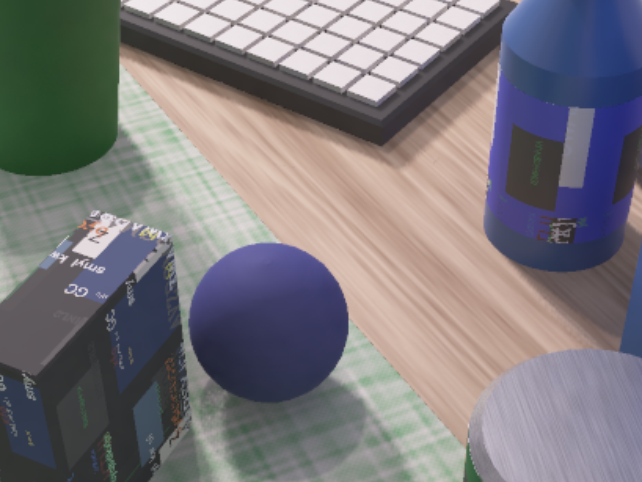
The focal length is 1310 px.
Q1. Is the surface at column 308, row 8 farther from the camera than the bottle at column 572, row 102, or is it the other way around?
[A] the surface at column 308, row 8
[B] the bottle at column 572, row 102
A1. [A]

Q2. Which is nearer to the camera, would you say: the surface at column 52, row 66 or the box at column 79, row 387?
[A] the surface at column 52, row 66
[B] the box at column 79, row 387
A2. [B]

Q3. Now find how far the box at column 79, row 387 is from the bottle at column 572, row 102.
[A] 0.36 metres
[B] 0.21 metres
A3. [B]

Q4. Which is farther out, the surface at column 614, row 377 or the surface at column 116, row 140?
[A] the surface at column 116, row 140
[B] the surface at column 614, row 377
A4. [A]

